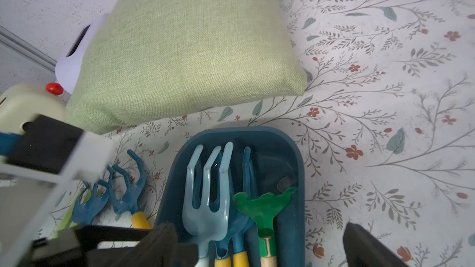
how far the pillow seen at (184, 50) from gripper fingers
around 22.9 cm

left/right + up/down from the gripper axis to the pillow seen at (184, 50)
left: 10.0 cm and up: 7.0 cm

